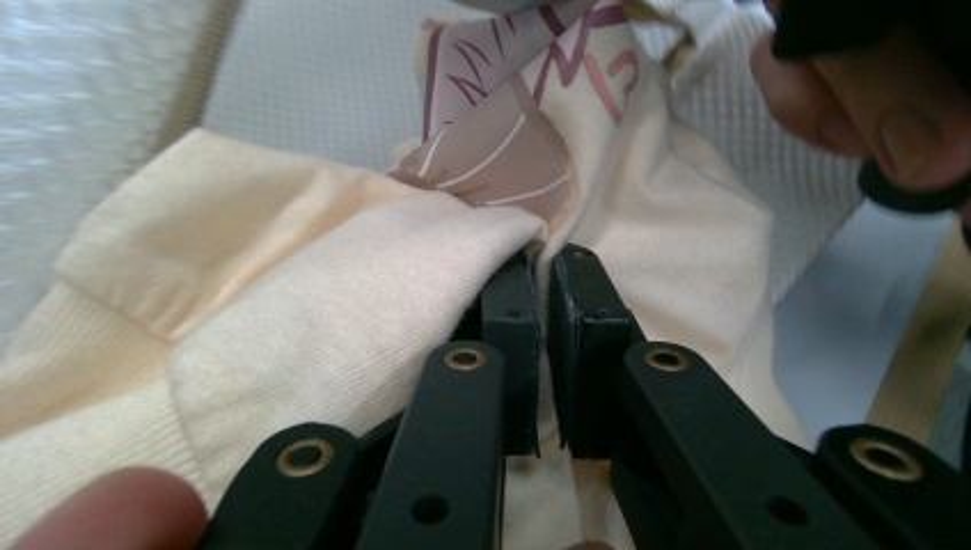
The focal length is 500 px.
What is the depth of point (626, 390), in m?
0.074
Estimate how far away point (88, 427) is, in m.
0.100
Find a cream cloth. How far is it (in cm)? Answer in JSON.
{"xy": [241, 354], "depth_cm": 9.0}
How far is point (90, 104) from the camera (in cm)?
16.4
